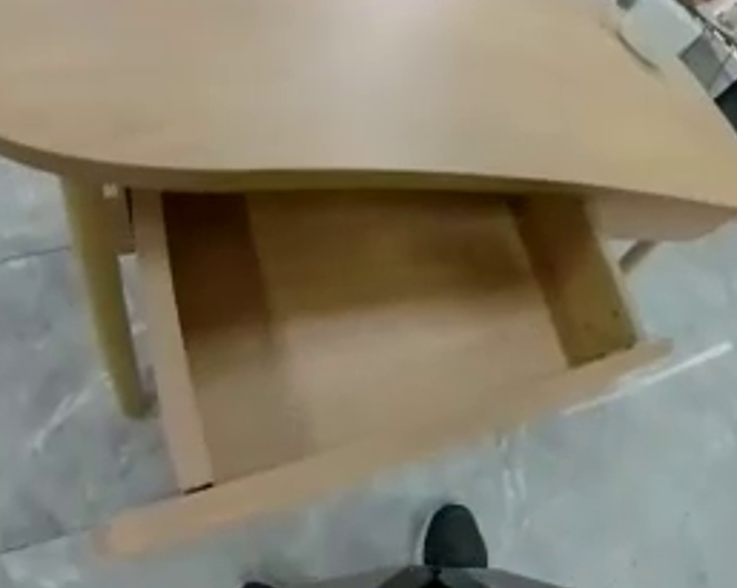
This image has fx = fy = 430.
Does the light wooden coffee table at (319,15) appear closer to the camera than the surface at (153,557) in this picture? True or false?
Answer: true
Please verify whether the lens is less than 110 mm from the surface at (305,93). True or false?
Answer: false
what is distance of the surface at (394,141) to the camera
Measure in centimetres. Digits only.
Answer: 25.6
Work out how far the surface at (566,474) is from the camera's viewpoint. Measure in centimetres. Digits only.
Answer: 70.8
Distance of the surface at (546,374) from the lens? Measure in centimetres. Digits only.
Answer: 34.9
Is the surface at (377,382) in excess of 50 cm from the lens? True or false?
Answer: false
